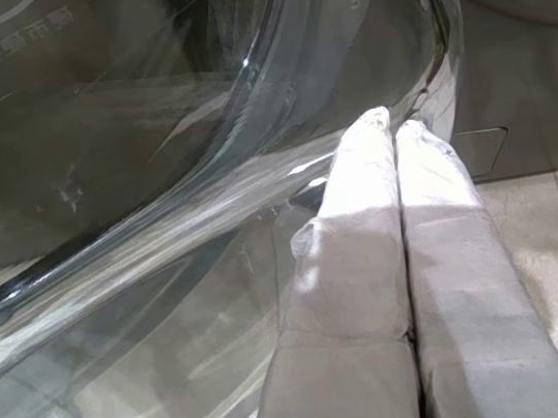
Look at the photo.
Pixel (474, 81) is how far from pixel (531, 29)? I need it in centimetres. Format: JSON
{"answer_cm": 7.2}
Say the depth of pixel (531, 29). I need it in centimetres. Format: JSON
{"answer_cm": 49.8}
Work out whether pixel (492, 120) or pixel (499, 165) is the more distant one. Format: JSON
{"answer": "pixel (499, 165)"}
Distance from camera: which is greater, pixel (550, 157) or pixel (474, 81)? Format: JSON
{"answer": "pixel (550, 157)"}
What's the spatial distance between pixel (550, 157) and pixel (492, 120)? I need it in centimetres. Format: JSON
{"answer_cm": 14.1}
